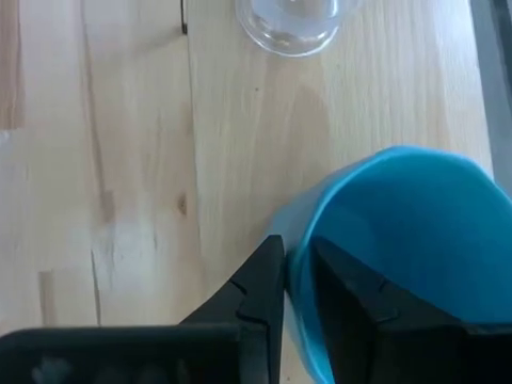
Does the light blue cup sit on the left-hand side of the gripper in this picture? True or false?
false
